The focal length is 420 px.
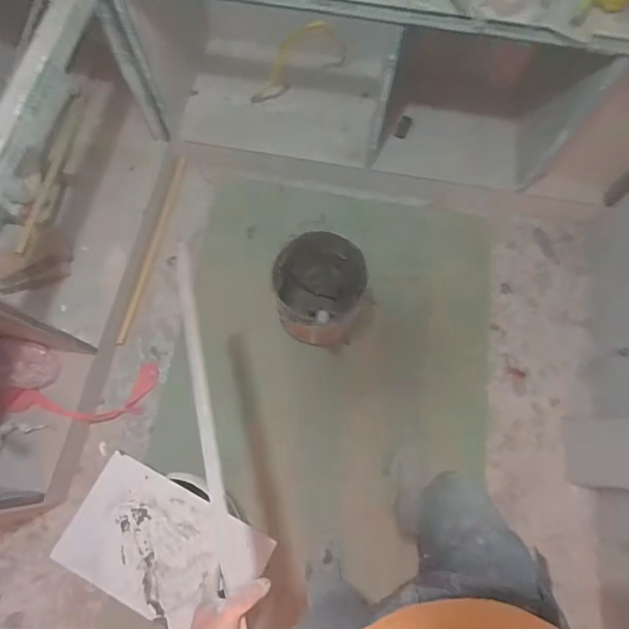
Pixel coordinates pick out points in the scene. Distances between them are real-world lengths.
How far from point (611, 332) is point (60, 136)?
2.306 m

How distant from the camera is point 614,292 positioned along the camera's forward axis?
168.1cm

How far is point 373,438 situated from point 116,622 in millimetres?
968

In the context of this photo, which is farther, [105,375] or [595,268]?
[595,268]

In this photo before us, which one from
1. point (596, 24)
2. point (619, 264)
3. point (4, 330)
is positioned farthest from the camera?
point (619, 264)

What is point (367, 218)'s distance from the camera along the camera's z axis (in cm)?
163.4

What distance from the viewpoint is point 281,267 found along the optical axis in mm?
1317

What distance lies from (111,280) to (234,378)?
54.6cm

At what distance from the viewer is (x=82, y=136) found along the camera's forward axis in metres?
1.571

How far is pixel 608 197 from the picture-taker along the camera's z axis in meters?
1.518

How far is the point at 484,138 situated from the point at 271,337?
1108mm

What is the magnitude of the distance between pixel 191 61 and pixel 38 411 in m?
1.339

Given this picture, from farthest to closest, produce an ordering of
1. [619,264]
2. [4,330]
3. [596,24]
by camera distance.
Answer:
[619,264] → [4,330] → [596,24]

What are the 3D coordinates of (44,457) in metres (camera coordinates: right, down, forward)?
(-0.818, 0.434, 1.286)

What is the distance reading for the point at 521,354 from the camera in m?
1.509

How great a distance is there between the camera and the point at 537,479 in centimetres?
145.0

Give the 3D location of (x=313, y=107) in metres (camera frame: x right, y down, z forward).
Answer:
(-0.006, -0.846, 1.738)

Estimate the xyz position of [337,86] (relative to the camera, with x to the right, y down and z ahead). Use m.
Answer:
(0.090, -0.909, 1.694)

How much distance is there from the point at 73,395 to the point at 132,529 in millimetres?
515

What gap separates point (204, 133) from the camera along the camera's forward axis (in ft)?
5.685

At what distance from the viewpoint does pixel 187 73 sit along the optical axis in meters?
1.620

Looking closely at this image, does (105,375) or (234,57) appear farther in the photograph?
(234,57)

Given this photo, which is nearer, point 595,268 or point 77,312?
point 77,312
